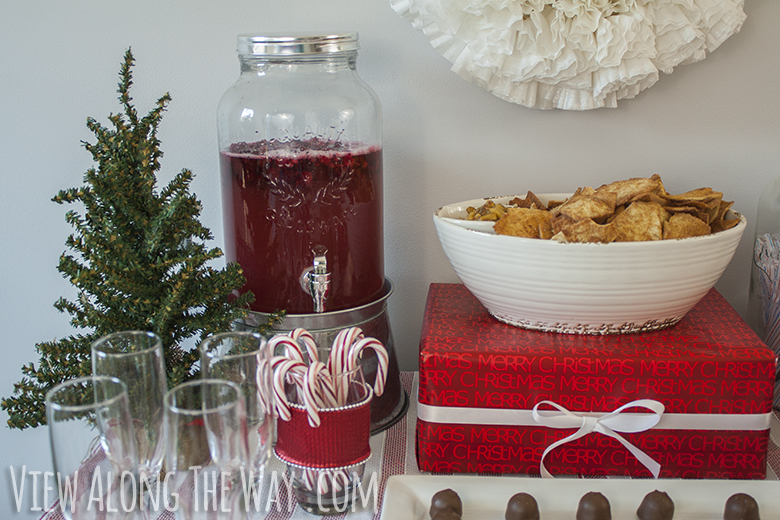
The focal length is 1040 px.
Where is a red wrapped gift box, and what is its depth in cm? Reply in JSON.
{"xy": [587, 395], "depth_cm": 104.8}
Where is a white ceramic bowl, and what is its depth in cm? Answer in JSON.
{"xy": [583, 274], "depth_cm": 104.5}
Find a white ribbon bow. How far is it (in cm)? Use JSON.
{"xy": [602, 427], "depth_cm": 105.2}
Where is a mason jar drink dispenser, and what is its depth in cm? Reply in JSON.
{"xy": [305, 180], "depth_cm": 109.6}
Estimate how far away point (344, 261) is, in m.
1.148
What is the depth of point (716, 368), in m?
1.034
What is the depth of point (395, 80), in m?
1.274
